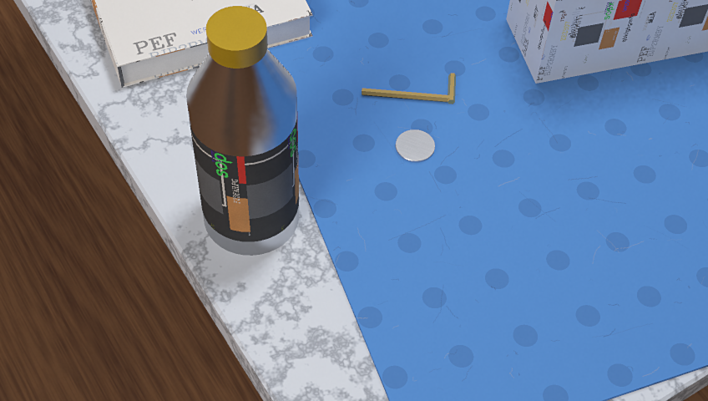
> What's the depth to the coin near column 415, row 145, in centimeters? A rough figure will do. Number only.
72
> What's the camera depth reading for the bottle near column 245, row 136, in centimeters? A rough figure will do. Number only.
58
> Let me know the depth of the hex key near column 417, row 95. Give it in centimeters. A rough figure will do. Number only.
74
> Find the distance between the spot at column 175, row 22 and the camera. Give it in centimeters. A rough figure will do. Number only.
75
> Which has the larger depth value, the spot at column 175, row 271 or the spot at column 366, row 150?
spot at column 175, row 271
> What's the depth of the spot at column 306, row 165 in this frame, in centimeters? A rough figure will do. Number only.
71
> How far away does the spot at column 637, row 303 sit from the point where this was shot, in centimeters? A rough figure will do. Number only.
66
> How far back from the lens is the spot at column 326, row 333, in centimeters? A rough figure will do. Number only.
65
